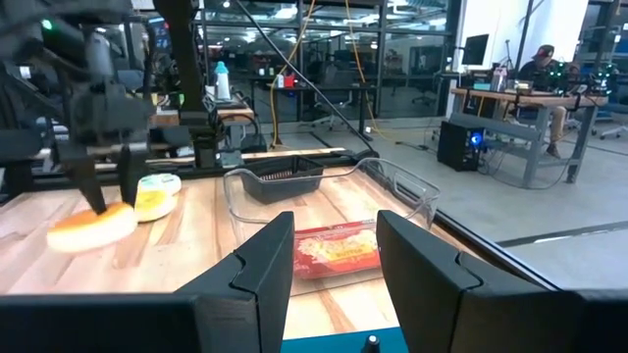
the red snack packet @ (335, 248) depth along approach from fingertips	258 mm
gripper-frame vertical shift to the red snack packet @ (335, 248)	down: 179 mm
